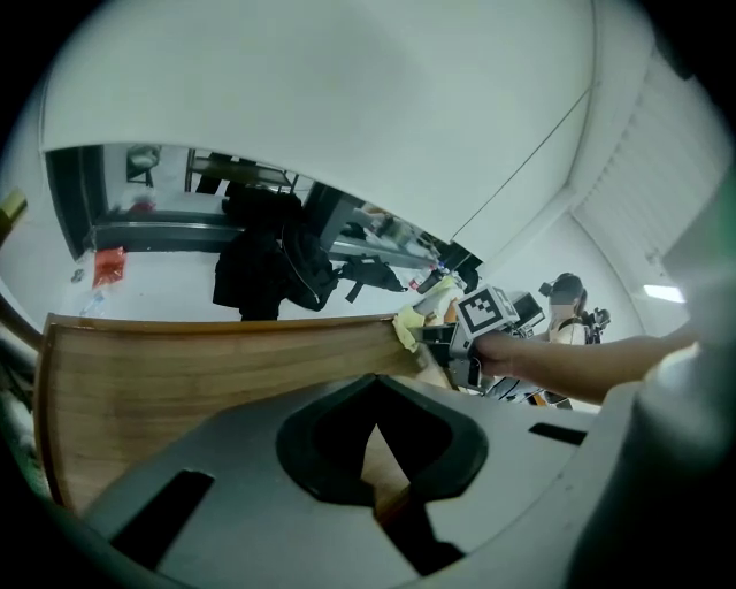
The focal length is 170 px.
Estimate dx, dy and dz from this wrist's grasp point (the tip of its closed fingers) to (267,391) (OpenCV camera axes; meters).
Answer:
(-0.124, 0.057, 0.053)

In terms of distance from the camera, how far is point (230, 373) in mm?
149

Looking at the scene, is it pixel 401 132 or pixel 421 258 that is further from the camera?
pixel 421 258

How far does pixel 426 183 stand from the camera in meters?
0.592

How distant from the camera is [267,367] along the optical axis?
0.177 meters

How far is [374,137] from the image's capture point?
1.220ft

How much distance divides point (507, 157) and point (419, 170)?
0.622 metres

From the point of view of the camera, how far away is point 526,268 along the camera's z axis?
2092mm

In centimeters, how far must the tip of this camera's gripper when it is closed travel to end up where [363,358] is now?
16.5

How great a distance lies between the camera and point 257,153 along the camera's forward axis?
0.912ft

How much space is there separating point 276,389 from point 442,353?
267mm

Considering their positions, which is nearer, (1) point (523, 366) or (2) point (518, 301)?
(1) point (523, 366)

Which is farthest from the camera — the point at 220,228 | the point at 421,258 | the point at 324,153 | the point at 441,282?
the point at 421,258

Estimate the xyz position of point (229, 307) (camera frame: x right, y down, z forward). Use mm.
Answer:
(-407, 41, 420)

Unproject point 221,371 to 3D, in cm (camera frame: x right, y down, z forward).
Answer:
(-16.0, 8.3, 14.3)

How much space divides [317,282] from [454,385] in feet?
1.795

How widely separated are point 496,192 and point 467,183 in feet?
1.254

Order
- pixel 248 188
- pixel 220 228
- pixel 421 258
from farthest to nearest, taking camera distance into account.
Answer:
1. pixel 421 258
2. pixel 248 188
3. pixel 220 228

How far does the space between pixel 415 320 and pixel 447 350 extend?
99 millimetres

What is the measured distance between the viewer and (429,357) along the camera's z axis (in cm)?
35.9

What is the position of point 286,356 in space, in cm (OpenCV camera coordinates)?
(-10.5, 7.9, 19.9)

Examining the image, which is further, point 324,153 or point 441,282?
point 441,282

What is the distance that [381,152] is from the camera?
0.417 m

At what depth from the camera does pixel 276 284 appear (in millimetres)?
497

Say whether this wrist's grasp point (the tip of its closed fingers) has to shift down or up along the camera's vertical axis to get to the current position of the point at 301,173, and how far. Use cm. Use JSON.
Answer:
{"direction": "up", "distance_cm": 35.8}

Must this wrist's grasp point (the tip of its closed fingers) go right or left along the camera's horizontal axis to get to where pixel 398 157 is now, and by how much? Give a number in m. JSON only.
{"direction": "right", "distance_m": 0.077}

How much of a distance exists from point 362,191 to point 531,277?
2.986 m
